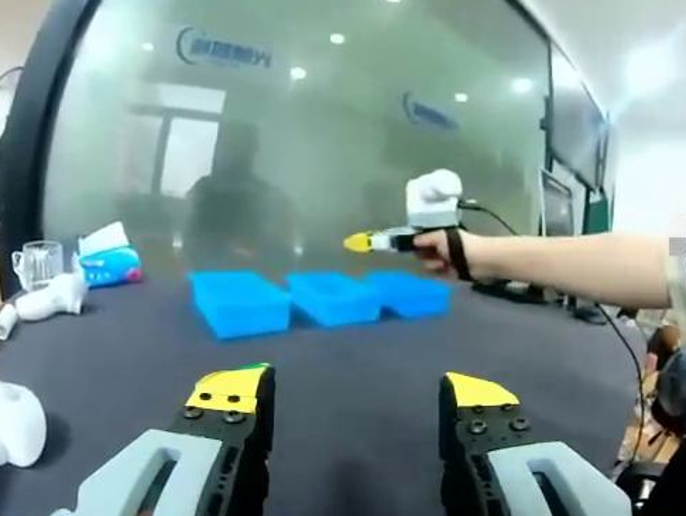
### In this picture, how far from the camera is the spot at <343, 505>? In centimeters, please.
14.8 cm.

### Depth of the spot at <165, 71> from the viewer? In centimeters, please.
48.8 cm.

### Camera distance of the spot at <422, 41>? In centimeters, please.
77.3 cm.

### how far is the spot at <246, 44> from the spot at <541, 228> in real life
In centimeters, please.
95.4 cm.

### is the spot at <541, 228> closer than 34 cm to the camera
No.

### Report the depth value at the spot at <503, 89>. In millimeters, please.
987 mm.

